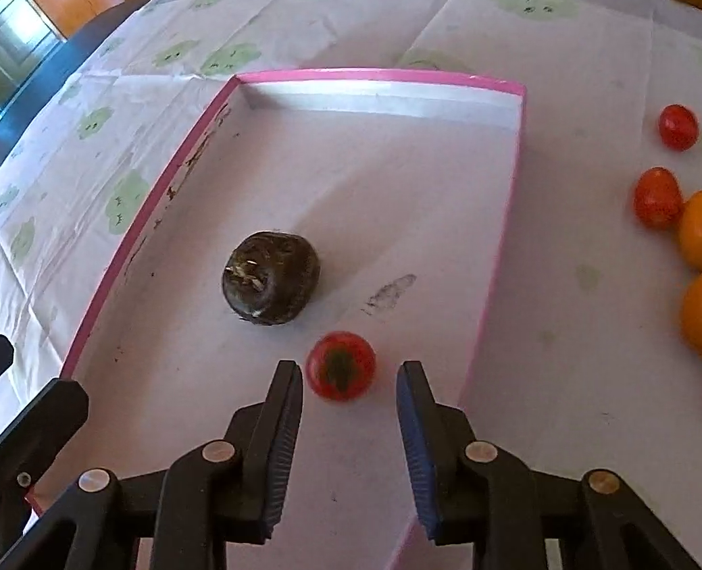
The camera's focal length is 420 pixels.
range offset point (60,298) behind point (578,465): 12cm.
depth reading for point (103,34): 54cm.
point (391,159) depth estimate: 21cm.
